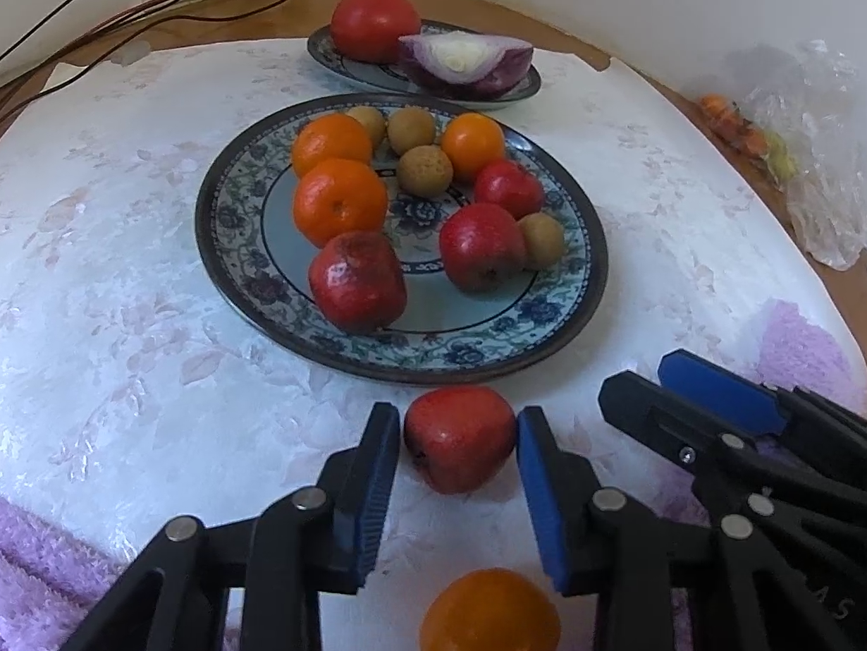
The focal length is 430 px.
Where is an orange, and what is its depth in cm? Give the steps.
Location: (340, 195)
Opposite edges: (292, 213), (385, 185)
Size in pixels = √((385 - 292)² + (213 - 185)²) = 97 px
Physical size ≈ 3.5 cm
Distance = focal length × physical size / size in pixels = 430 × 3.5 / 97 = 15.5 cm
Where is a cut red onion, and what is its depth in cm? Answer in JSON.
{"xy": [462, 64], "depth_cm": 21.8}
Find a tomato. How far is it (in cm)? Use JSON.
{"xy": [367, 23], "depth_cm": 24.7}
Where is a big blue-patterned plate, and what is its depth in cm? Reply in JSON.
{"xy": [450, 338], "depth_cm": 15.0}
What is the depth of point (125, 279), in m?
0.136
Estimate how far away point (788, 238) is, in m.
0.254
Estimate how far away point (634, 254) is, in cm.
21.6
